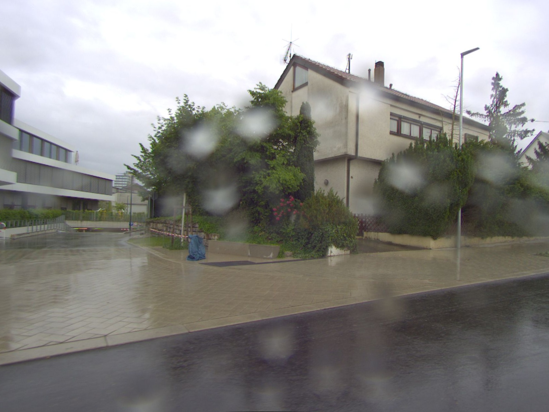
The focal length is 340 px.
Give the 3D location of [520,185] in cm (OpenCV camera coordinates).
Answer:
(1155, -90, 1606)

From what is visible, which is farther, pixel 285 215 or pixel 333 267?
pixel 285 215

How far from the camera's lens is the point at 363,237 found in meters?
15.2

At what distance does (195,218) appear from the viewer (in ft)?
47.5

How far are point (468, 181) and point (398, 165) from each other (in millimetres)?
2851

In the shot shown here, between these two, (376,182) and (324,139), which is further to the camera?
(324,139)

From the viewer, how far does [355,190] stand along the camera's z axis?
16495 millimetres

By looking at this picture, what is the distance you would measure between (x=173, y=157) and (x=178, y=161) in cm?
29

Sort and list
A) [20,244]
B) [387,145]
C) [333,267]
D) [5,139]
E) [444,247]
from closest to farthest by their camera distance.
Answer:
[333,267]
[444,247]
[387,145]
[5,139]
[20,244]

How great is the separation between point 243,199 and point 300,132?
3.75 m

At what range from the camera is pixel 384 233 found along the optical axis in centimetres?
1474

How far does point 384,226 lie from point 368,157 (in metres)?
3.91

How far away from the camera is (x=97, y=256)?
32.8ft

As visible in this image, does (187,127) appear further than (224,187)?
No

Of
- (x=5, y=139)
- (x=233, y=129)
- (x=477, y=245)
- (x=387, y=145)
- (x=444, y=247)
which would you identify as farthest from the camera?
(x=5, y=139)

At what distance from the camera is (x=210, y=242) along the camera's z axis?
12.1m

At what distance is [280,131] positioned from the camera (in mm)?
12787

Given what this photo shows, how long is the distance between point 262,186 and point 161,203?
17.6m

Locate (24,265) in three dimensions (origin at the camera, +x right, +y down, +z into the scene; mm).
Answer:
(-6331, 1454, 8423)

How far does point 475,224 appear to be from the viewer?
15453 mm

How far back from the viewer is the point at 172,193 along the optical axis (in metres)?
23.6

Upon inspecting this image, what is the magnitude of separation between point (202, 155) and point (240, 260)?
5.79 meters

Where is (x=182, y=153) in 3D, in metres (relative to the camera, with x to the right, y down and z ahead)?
(-3.63, -1.99, 13.34)
